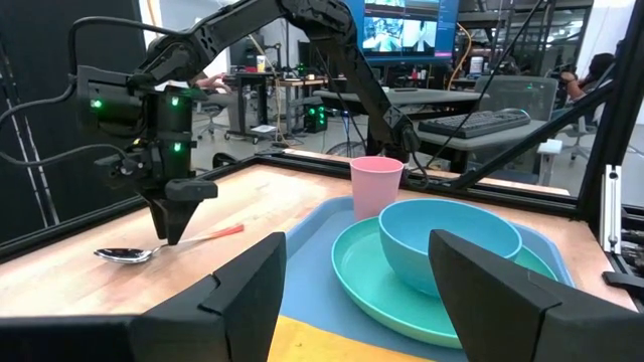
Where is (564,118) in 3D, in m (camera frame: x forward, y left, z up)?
(0.551, -0.408, 0.114)

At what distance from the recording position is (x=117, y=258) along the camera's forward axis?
16.25 inches

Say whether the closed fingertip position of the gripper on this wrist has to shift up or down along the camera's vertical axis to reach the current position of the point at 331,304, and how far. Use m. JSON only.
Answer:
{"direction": "down", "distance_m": 0.114}

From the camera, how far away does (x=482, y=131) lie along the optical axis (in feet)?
3.133

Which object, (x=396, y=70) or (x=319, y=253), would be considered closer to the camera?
(x=319, y=253)

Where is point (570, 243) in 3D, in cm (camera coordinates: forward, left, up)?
(51.5, -39.2, -9.4)

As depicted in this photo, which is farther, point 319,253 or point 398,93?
point 398,93

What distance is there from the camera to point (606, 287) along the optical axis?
41.5 centimetres

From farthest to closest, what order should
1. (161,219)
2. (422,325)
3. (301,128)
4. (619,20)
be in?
1. (301,128)
2. (619,20)
3. (161,219)
4. (422,325)

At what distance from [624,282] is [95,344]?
56.7 cm

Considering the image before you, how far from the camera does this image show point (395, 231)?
16.46 inches

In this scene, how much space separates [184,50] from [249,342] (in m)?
0.417

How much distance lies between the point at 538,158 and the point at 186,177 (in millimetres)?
2354

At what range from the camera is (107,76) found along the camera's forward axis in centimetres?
37.9

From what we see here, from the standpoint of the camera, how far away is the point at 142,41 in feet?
7.367

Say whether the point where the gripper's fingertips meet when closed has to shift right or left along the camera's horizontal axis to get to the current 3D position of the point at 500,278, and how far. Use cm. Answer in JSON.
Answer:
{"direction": "right", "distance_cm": 2.8}

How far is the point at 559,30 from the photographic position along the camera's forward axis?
163.52 inches

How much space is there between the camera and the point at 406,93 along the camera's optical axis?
1.379m

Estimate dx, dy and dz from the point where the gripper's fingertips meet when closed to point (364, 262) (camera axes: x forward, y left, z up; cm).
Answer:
(31.2, -4.2, -8.2)

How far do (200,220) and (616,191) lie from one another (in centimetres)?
69.4

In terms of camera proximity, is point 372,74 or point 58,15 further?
point 58,15

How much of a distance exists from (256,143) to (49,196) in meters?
2.918

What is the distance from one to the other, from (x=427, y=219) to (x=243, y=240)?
0.273 meters

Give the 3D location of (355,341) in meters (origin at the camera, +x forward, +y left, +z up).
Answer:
(0.311, -0.030, -0.150)

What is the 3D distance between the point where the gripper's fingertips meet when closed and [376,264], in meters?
0.326

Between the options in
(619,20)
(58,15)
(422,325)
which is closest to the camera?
(422,325)

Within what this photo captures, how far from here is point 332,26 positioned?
0.512 m
